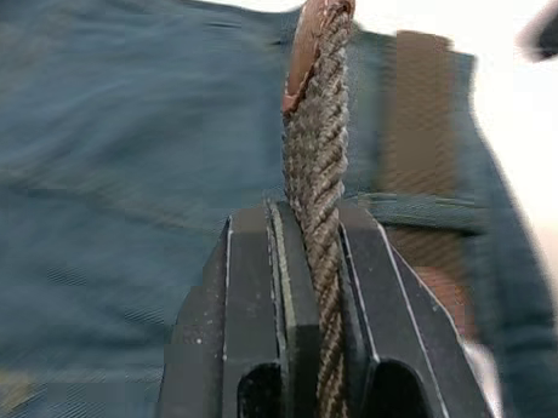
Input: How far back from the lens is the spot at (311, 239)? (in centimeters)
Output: 7.0 cm
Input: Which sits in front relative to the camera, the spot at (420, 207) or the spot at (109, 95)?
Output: the spot at (420, 207)
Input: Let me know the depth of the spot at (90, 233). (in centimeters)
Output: 19.7 cm
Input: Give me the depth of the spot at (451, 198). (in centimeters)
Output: 19.3 cm
